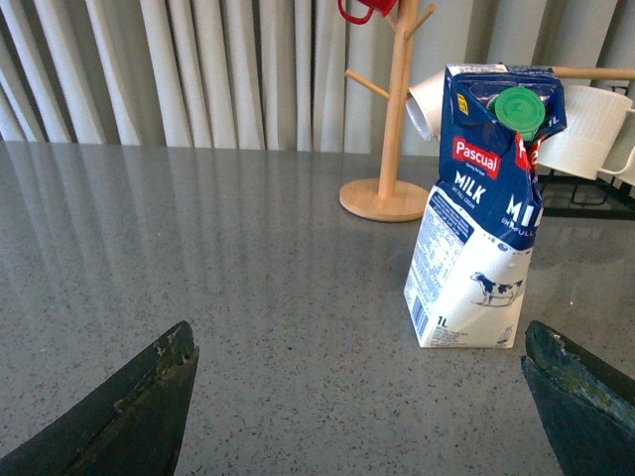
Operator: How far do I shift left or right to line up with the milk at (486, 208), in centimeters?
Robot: right 9.6
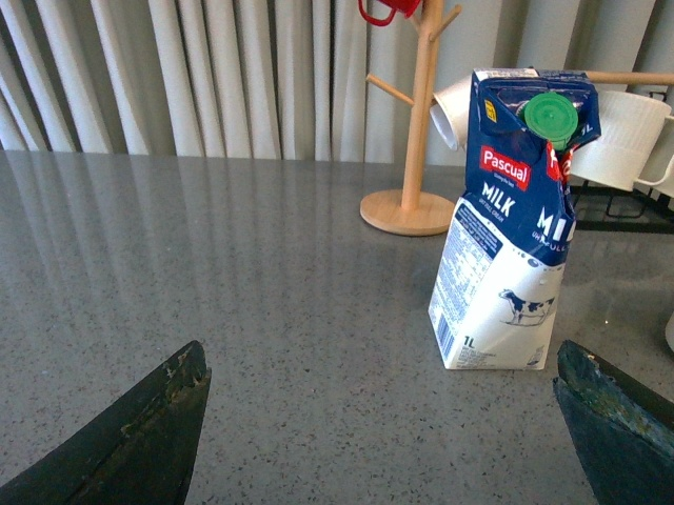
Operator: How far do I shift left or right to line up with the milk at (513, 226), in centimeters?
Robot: right 9.6
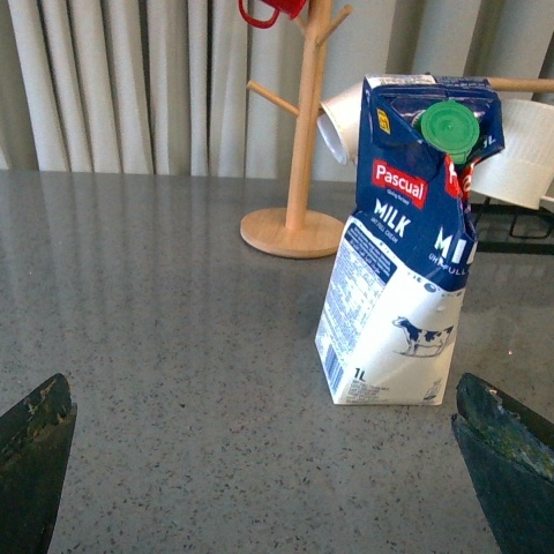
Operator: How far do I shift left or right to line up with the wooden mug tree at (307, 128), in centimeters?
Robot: right 8.5
